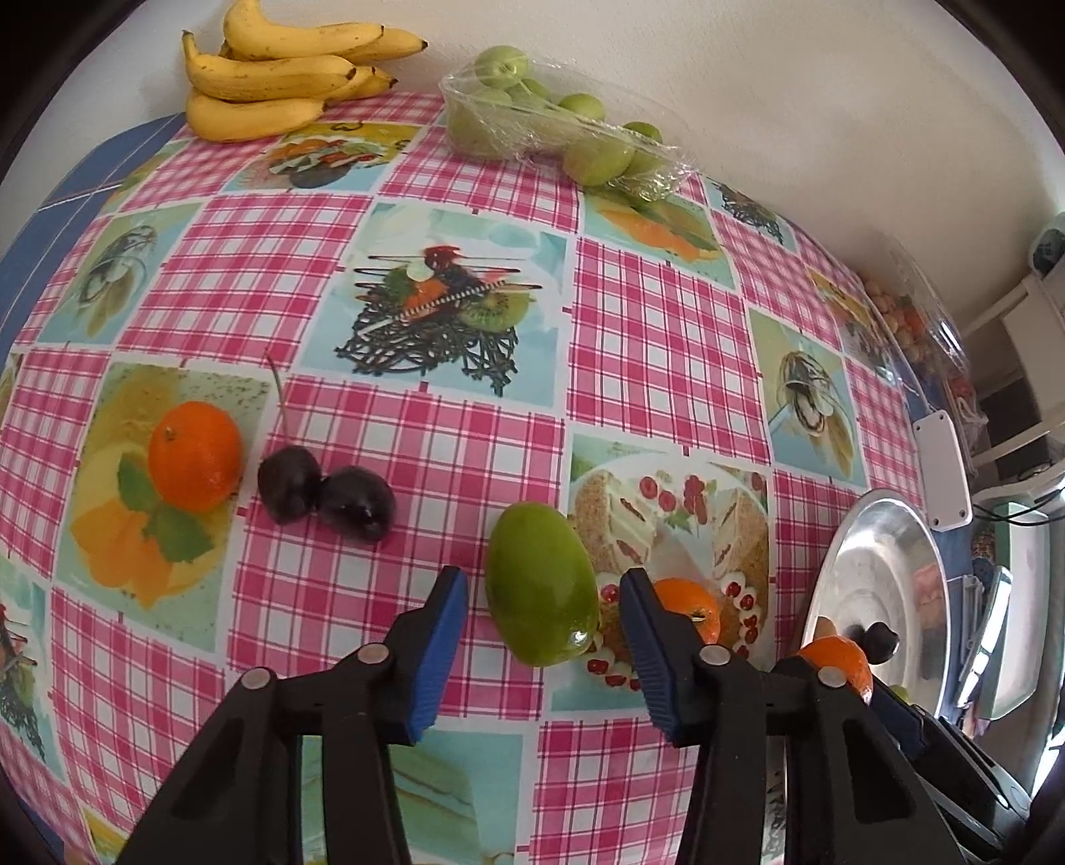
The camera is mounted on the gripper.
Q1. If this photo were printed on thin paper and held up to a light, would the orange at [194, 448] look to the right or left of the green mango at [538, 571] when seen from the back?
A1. right

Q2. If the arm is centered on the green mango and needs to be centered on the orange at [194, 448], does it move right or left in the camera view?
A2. left

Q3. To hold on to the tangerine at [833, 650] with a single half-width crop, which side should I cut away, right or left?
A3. left

